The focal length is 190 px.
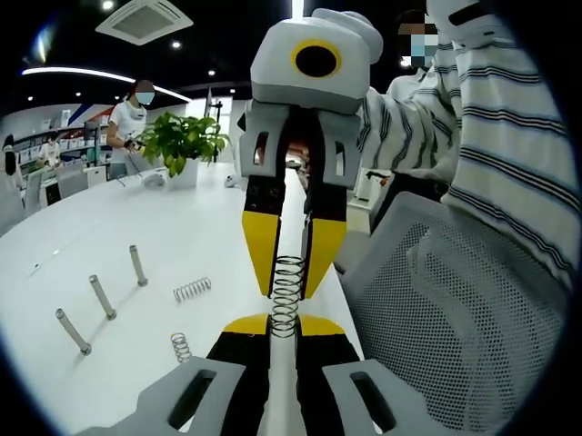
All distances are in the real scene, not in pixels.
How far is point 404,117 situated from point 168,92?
6.053 metres

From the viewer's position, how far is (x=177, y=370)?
44mm

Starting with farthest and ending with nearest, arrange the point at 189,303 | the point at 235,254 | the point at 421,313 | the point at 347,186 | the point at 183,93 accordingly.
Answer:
the point at 183,93 > the point at 235,254 > the point at 189,303 > the point at 421,313 > the point at 347,186

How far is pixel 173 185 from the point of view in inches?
26.68

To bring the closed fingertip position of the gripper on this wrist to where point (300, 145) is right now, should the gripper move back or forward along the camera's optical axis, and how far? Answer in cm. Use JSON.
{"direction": "forward", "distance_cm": 4.1}

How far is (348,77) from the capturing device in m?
0.085

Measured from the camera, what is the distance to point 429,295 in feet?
0.520

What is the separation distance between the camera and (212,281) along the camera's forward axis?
248 mm

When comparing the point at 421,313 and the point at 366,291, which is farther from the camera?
the point at 366,291

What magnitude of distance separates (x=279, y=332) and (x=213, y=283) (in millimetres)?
166

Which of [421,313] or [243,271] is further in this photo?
[243,271]

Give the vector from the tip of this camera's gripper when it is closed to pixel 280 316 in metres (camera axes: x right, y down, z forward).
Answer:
(-0.008, -0.001, -0.003)

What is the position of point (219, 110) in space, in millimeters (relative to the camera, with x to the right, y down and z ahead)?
(-780, -1347, 1845)

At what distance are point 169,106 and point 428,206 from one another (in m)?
6.803

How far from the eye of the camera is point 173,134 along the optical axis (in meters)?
0.572

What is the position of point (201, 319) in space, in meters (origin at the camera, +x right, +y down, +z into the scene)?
(-0.096, 0.104, 0.182)

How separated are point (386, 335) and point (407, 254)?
0.345 ft

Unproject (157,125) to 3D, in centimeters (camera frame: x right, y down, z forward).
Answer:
(-52.0, -40.5, 56.9)

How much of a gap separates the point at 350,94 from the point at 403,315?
225 mm

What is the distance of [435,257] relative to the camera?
0.173 meters

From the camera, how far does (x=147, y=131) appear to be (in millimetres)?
544

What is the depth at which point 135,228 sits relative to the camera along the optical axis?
0.344 meters

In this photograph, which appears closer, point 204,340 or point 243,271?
point 204,340

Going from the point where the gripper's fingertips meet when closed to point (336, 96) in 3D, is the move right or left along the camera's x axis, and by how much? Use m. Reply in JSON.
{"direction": "right", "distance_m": 0.029}

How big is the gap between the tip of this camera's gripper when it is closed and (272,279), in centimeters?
3.3

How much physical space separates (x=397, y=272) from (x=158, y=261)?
35.5 cm

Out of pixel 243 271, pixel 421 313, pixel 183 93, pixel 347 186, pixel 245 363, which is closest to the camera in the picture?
pixel 245 363
